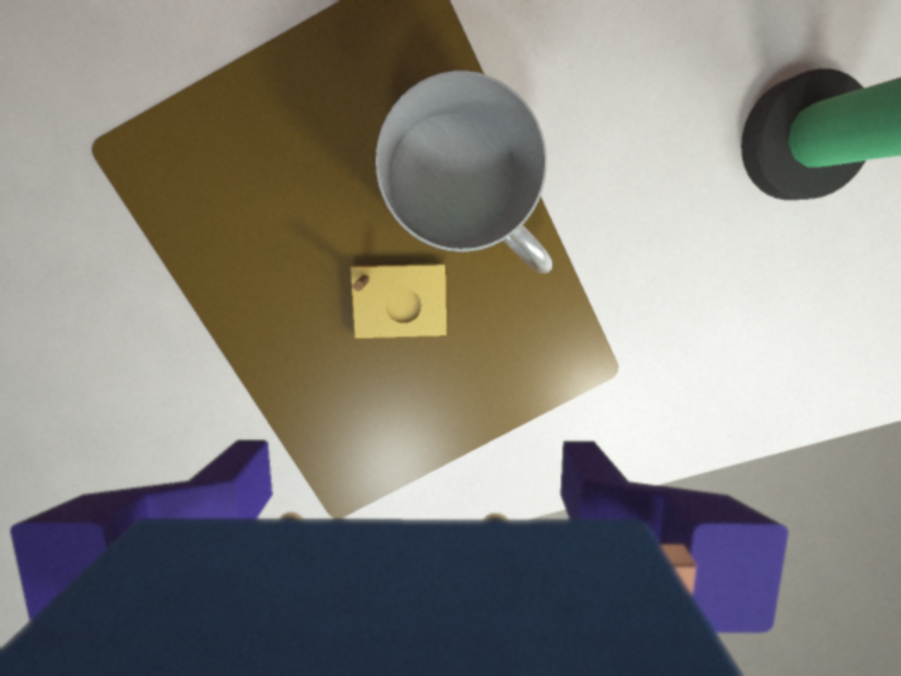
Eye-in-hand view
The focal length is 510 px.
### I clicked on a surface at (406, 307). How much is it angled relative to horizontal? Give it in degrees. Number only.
0

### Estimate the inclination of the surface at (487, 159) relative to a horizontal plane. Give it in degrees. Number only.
0

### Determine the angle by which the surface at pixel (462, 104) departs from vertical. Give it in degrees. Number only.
2

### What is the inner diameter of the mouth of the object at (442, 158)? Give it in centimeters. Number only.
9

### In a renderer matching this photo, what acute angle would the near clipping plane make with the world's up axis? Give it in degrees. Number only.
77

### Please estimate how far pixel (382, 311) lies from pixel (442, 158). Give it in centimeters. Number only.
12

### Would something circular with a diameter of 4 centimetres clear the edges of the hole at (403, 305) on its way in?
Nope

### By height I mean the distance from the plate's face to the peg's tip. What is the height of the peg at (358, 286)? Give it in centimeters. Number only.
5

